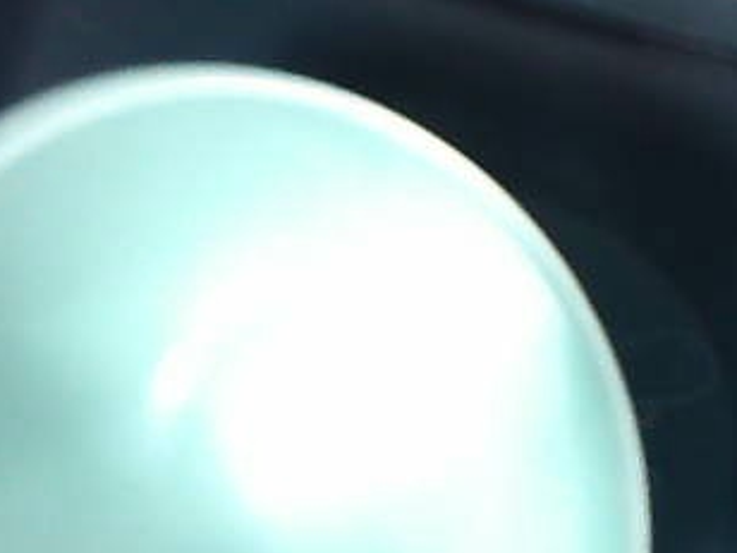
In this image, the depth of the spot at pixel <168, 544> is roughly 19.9cm.
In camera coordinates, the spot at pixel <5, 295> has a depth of 17.4cm.
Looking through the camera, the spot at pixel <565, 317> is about 12.9cm away.
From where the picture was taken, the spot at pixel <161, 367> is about 19.6cm away.
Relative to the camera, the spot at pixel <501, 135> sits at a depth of 18.8cm.
